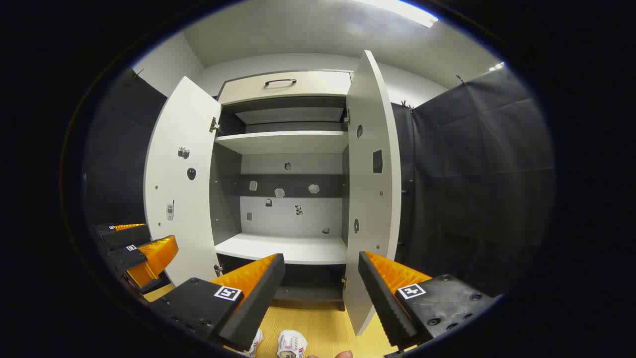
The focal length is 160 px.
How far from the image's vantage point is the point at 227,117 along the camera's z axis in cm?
52.6

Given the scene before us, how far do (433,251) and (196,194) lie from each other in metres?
1.31

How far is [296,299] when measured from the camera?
0.42m

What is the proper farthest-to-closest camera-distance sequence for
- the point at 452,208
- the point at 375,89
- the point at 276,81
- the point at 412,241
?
the point at 412,241 > the point at 452,208 > the point at 276,81 > the point at 375,89

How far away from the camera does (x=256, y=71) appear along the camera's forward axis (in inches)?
40.06

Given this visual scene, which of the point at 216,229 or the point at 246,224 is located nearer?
the point at 216,229

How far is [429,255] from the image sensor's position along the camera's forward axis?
0.79 metres

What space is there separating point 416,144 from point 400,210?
3.820 feet

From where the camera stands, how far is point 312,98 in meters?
0.49

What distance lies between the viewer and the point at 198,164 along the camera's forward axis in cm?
38.6

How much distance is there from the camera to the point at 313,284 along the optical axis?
535 millimetres

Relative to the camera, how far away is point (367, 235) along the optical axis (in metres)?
0.28

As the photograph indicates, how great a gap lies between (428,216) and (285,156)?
101.9 centimetres

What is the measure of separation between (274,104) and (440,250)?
1.29m

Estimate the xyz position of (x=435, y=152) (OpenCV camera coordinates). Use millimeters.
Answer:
(809, -236, 860)

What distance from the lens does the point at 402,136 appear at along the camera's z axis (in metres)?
1.08

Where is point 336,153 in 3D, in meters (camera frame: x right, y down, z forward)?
(0.085, -0.161, 0.746)

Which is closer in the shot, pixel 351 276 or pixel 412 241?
pixel 351 276

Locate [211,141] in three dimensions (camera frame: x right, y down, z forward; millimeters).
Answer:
(-371, -163, 441)

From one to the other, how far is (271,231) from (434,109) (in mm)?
1417

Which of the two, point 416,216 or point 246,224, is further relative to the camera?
point 416,216

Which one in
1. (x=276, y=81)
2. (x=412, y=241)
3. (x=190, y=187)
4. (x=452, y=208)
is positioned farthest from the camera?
(x=412, y=241)

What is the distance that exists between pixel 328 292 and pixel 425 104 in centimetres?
152.2
